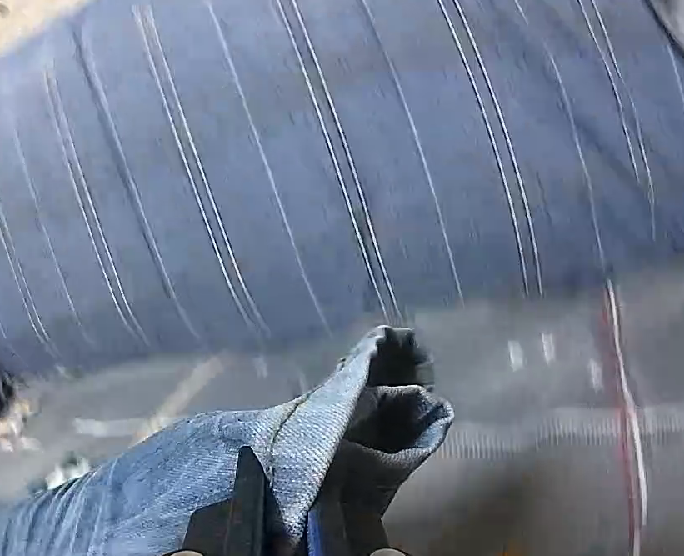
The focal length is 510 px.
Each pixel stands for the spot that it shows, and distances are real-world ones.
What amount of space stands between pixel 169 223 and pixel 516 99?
39.7cm

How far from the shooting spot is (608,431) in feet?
1.129

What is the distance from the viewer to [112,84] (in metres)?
0.527

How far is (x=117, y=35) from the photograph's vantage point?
51.1cm

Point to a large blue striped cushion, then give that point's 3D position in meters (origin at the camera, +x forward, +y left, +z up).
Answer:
[311, 139], at (0.509, 0.029, 0.140)

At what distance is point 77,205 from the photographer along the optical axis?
0.574m

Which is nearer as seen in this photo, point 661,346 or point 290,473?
point 290,473

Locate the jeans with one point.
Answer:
(119, 514)

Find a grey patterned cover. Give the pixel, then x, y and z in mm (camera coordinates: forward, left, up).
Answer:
(561, 406), at (374, -176, -97)

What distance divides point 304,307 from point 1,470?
1.439 ft

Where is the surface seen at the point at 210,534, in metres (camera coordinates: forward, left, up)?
(0.085, 0.024, -0.048)

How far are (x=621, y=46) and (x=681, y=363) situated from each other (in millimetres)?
303

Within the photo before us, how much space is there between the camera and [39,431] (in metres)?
0.556

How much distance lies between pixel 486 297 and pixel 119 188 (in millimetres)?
425

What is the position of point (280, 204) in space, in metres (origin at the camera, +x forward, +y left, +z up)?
(0.534, 0.063, 0.077)

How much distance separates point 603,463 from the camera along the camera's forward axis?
325 mm

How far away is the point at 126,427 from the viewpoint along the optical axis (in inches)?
20.32

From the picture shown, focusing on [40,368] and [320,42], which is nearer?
[320,42]

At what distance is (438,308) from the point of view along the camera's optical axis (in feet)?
1.723

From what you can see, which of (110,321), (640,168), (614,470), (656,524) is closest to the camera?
(656,524)
